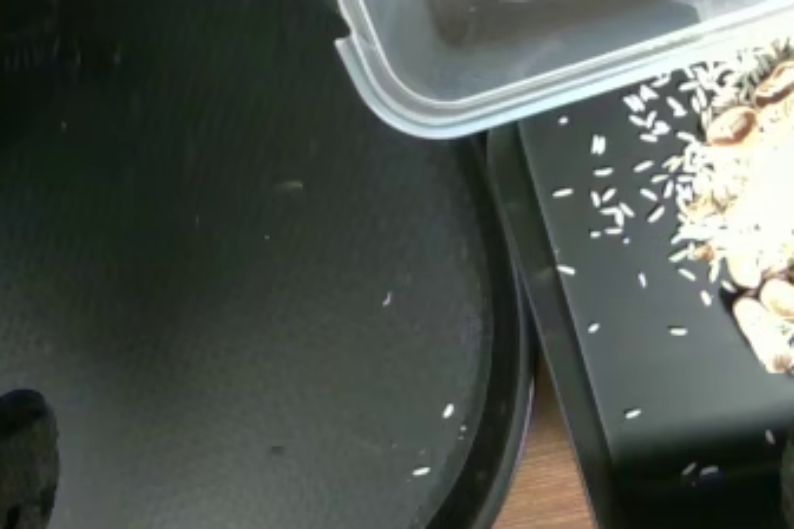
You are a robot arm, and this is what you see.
Q: how far sideways is the small black tray located at <693, 525> from the tool tip
No need to be exact.
A: right: 0.10 metres
Q: How far must I push the gripper forward so the fingertips line up with the small black tray located at <693, 525>? No need to be exact.
A: 0.13 metres
Q: up/down in my cam frame to face the small black tray located at <693, 525>
A: down
